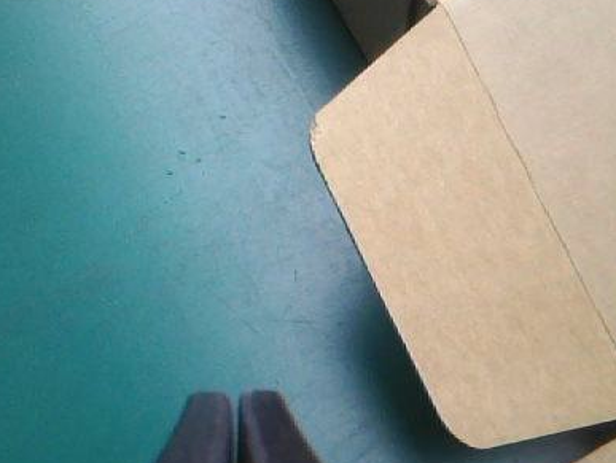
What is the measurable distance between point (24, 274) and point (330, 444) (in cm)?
17.2

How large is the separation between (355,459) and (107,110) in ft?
0.724

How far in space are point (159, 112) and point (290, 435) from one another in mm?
337

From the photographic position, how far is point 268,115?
41.3 centimetres

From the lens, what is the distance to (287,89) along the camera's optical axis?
418 mm

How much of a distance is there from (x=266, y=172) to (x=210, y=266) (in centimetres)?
5.7

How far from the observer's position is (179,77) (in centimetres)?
42.3

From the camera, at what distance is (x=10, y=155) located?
409mm

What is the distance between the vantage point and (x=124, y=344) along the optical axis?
0.369 meters

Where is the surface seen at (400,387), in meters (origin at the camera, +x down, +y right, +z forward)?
(0.070, 0.041, 0.359)

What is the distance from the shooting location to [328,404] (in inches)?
14.07

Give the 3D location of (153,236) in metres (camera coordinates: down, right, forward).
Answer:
(0.002, -0.078, 0.391)

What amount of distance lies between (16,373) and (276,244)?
14.0cm

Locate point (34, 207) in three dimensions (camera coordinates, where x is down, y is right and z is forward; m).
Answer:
(-0.013, -0.142, 0.398)

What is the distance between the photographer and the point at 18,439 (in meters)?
0.354

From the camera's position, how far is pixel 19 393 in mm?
362

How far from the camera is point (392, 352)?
36.5 cm
